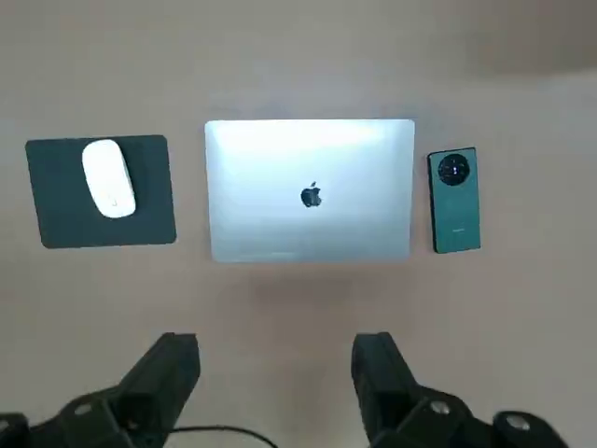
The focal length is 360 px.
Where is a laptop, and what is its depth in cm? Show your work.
Location: (305, 190)
Endpoints: (208, 192), (411, 189)
Apparent size = √((411 - 208)² + (192 - 189)²) = 203 px
Real size ≈ 30.4 cm
Distance from the camera = focal length · real size / apparent size = 360 · 30.4 / 203 = 53.9 cm
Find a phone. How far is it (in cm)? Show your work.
Location: (452, 168)
Endpoints: (451, 151), (458, 250)
Apparent size = √((458 - 451)² + (250 - 151)²) = 99 px
Real size ≈ 15.4 cm
Distance from the camera = focal length · real size / apparent size = 360 · 15.4 / 99 = 56.0 cm
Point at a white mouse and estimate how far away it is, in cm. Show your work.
Location: (104, 165)
Endpoints: (97, 141), (118, 217)
Apparent size = √((118 - 97)² + (217 - 141)²) = 79 px
Real size ≈ 11.1 cm
Distance from the camera = focal length · real size / apparent size = 360 · 11.1 / 79 = 50.6 cm
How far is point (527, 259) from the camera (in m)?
0.577
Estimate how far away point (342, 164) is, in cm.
53.4
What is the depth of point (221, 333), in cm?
58.8
